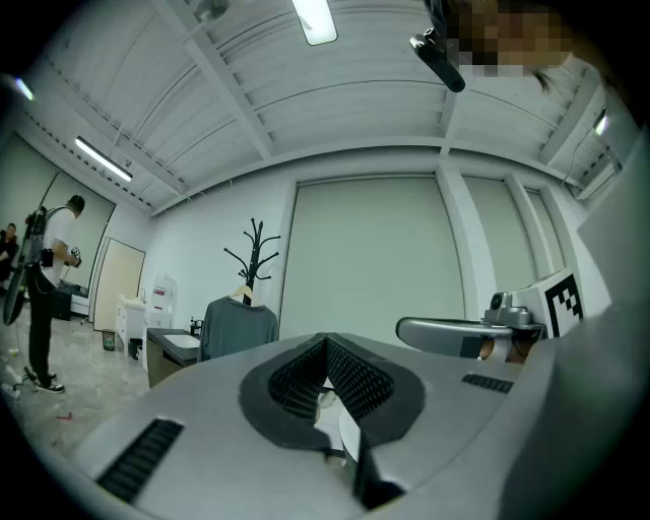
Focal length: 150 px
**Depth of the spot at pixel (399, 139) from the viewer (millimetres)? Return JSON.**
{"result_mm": 1220}

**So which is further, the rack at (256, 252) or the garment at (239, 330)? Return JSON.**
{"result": "rack"}

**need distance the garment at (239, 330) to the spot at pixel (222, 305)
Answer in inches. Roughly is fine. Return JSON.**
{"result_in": 8}

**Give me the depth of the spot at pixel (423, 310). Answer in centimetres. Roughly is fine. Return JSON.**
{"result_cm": 108}

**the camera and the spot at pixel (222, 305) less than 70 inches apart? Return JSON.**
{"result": true}

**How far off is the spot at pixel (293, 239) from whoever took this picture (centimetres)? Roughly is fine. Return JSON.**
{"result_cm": 157}

